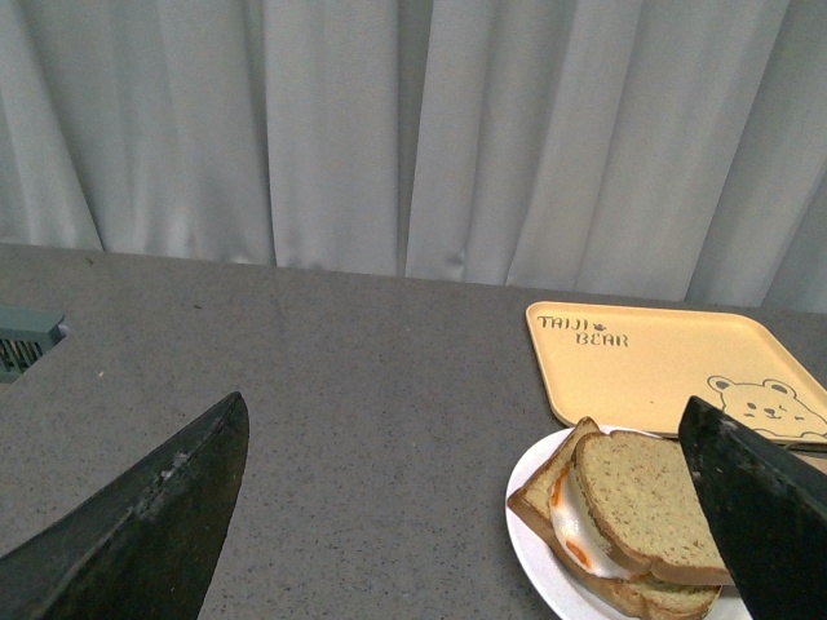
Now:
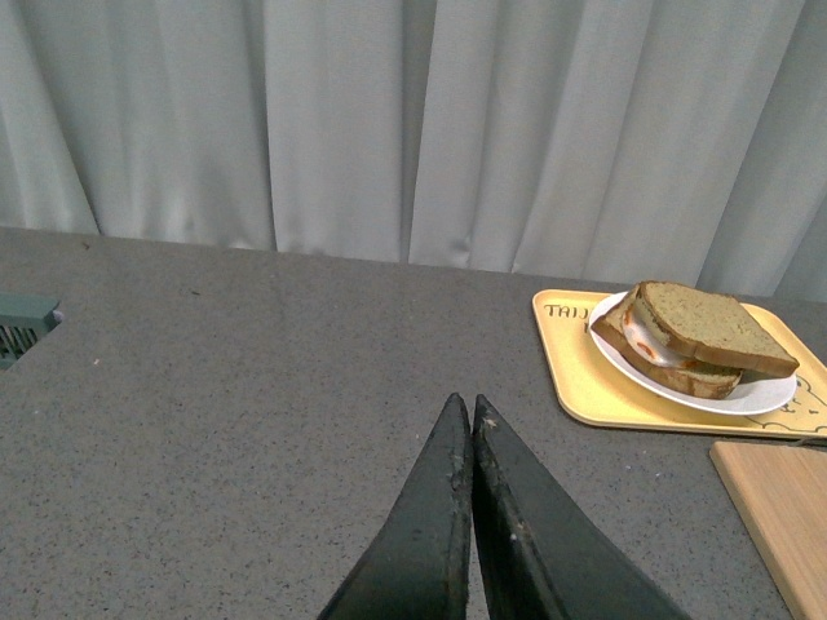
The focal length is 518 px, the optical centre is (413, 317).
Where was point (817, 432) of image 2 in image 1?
[802, 437]
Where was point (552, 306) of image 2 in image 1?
[545, 318]
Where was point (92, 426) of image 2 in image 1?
[97, 436]
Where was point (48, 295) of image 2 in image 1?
[53, 309]
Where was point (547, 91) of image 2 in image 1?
[537, 109]
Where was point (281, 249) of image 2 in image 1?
[280, 264]
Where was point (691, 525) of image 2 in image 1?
hidden
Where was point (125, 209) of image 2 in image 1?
[128, 225]
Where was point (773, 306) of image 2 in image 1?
[761, 316]
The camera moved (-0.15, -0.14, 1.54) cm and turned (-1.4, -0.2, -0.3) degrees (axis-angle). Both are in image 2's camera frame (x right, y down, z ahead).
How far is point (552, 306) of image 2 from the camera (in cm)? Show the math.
In image 1: (545, 318)
Lens distortion: small
With the camera's turn undone = (545, 318) rotated by (1.4, 0.2, 0.3) degrees = (547, 306)
Shift in x = 547 - 552 = -5 px, too small to triangulate
Estimated depth ≈ 64.6 cm
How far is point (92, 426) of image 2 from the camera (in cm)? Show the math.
In image 1: (97, 436)
Lens distortion: small
With the camera's turn undone = (97, 436) rotated by (1.4, 0.2, 0.3) degrees = (101, 421)
Shift in x = 101 - 92 = 9 px, too small to triangulate
Estimated depth ≈ 43.7 cm
